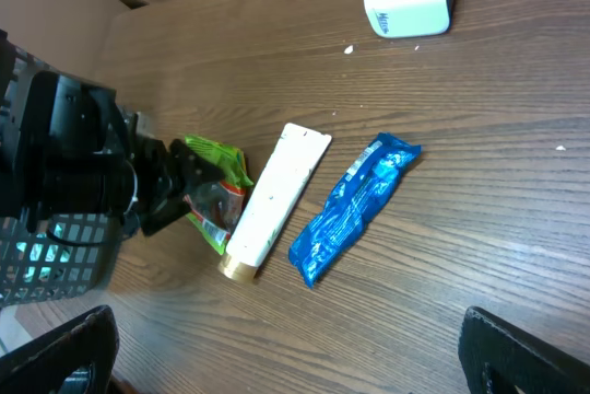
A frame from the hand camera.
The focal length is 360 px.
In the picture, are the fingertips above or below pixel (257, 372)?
above

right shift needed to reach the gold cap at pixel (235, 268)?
no

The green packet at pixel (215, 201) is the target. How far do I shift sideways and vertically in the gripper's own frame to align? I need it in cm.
left by 10.0 cm / down by 14.1 cm

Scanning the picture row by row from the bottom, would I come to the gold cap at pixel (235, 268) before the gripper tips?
no

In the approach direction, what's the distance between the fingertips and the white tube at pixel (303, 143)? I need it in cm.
37.1 cm

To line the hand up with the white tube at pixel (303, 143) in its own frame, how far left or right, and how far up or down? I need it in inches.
right by 0.7 in / down by 2.3 in

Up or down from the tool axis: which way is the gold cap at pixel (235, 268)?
down

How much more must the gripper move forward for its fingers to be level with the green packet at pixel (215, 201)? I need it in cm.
37.0 cm

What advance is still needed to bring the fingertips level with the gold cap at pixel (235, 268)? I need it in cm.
29.0 cm

